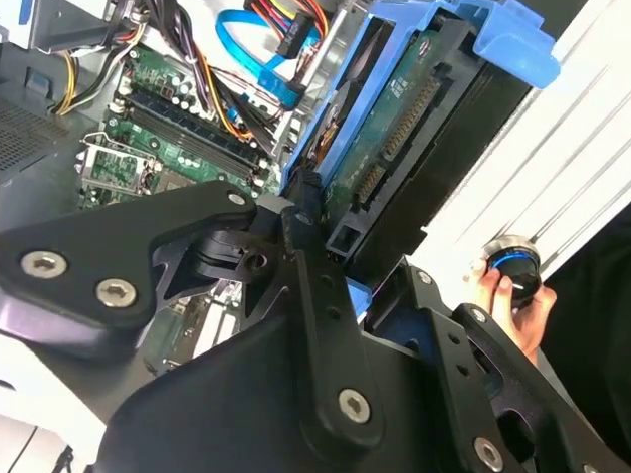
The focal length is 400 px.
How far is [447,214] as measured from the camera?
18.24 inches

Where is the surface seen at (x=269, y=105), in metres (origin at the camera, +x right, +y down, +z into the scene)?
(-0.042, -0.120, 0.365)

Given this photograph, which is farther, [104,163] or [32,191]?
[104,163]

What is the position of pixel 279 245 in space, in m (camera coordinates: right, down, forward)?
(-0.010, 0.003, 0.111)

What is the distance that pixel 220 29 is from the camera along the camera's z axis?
0.224 meters

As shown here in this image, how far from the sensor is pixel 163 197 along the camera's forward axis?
3.72 inches

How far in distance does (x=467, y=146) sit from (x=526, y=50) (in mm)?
26

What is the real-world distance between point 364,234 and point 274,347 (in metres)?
0.059

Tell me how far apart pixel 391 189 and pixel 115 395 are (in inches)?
3.40

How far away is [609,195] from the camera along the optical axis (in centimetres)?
44.3

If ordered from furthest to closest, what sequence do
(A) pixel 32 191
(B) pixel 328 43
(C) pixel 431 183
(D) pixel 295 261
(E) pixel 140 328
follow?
(A) pixel 32 191, (B) pixel 328 43, (C) pixel 431 183, (D) pixel 295 261, (E) pixel 140 328

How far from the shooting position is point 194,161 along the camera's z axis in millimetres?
416

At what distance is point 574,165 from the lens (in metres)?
0.427

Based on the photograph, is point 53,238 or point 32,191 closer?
point 53,238

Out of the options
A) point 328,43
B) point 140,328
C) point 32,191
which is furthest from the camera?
point 32,191

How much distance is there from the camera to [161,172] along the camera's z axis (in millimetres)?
421

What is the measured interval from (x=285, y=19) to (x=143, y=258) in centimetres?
18.4

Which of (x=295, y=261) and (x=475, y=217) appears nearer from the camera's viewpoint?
(x=295, y=261)

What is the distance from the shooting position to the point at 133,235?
3.08 inches

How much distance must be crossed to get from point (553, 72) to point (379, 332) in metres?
0.081

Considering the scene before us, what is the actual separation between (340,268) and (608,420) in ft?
2.478

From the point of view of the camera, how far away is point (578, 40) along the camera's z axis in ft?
1.200

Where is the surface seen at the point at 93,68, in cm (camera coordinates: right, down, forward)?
(-21.2, -16.0, 37.5)
